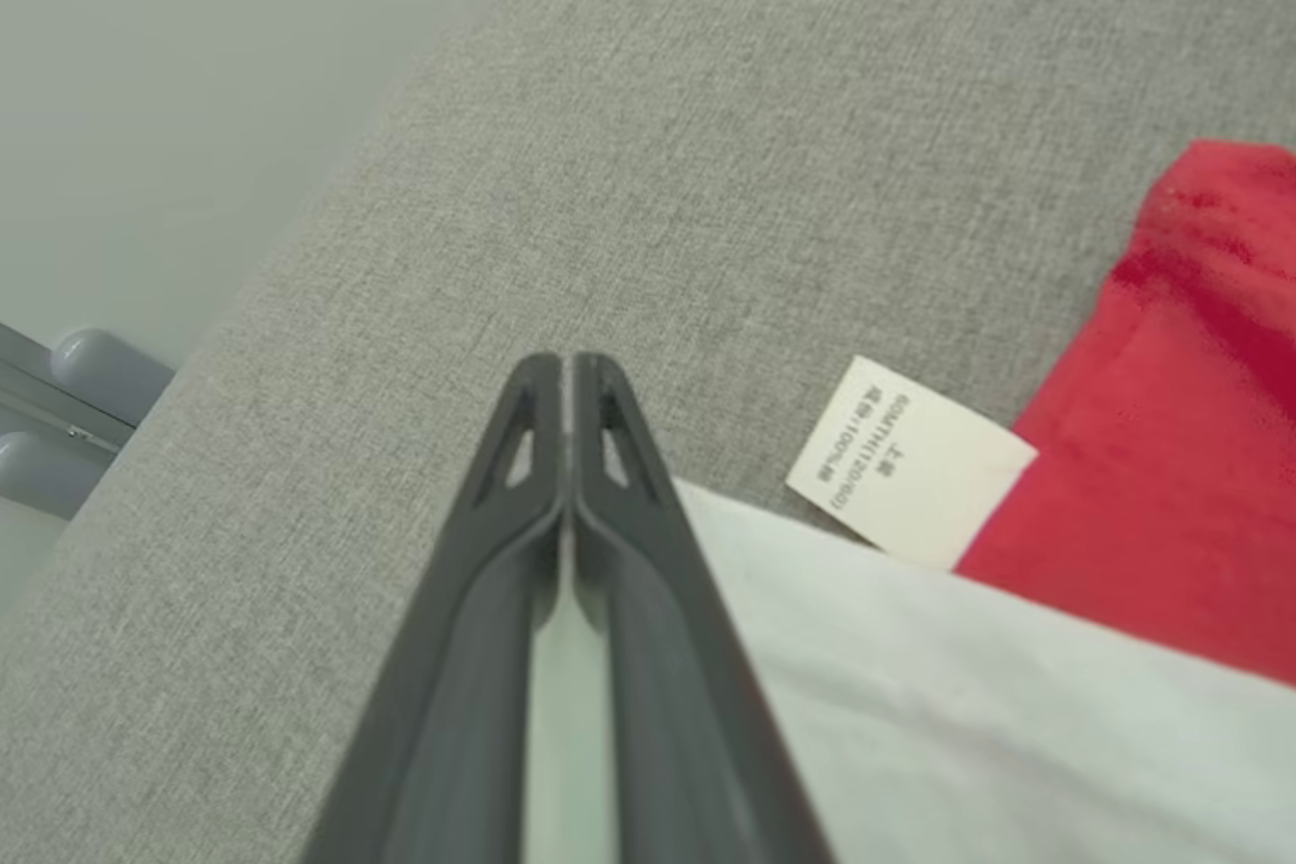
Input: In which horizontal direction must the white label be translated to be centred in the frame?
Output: Left
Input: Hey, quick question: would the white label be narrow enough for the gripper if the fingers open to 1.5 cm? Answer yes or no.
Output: No
